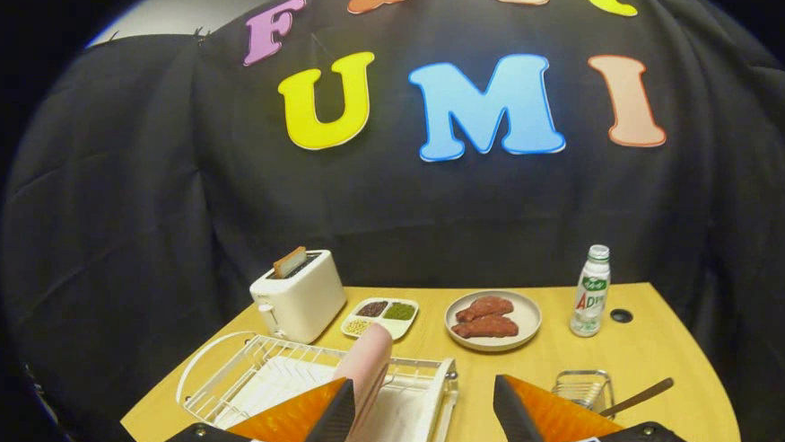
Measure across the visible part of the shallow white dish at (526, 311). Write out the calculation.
Real size ≈ 18.6 cm
Edges: (444, 320), (540, 320)
Apparent size = 540 − 444 = 96 px
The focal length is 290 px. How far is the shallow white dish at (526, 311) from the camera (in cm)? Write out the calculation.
Depth = focal length × real size ÷ apparent size = 290 × 18.6 ÷ 96 = 56.2 cm
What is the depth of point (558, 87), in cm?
50.7
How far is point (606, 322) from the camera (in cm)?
49.3
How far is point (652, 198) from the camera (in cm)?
58.3
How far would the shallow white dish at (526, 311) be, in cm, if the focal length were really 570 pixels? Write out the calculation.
Depth = focal length × real size ÷ apparent size = 570 × 18.6 ÷ 96 = 110.4 cm
